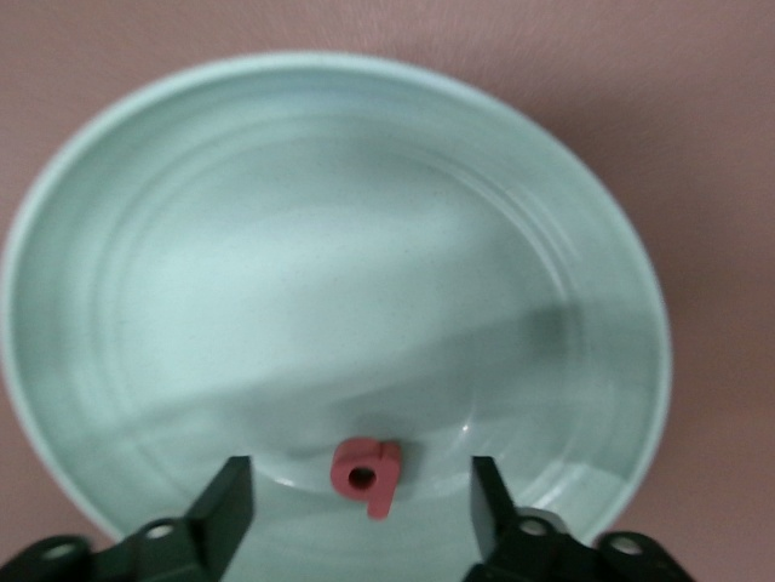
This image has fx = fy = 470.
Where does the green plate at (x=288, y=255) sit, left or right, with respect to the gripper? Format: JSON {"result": "left"}
